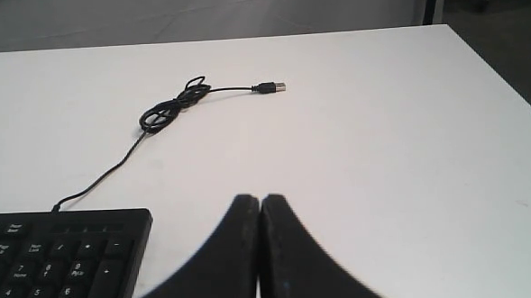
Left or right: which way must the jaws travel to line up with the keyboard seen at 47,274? Left.
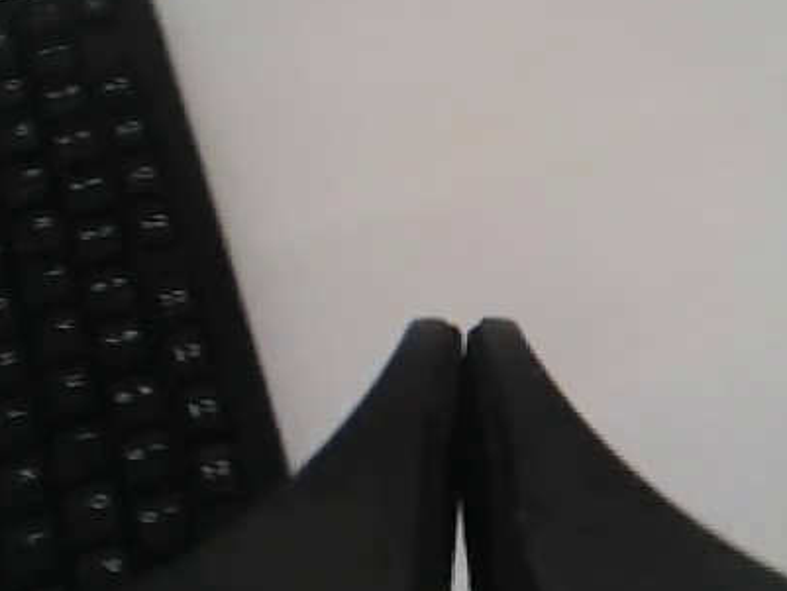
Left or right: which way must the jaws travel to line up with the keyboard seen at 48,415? Left.
